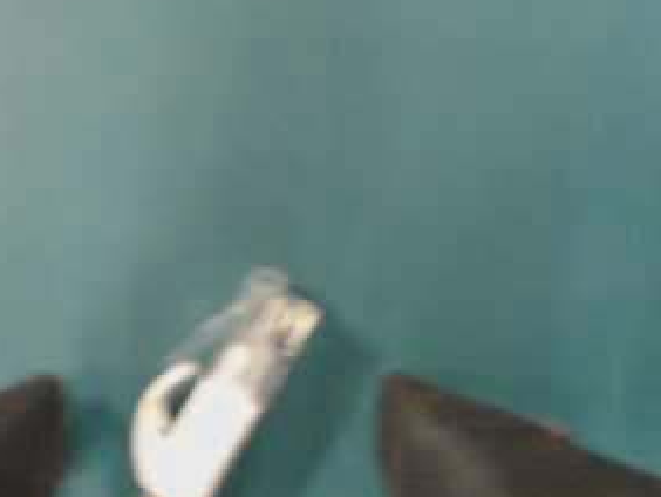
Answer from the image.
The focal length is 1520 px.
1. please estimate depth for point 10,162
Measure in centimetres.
16.2
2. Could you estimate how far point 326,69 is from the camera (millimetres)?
159
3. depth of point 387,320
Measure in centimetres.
15.9
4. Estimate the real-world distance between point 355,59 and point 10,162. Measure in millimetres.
38
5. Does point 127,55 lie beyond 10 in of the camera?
No.
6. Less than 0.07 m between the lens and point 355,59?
No.
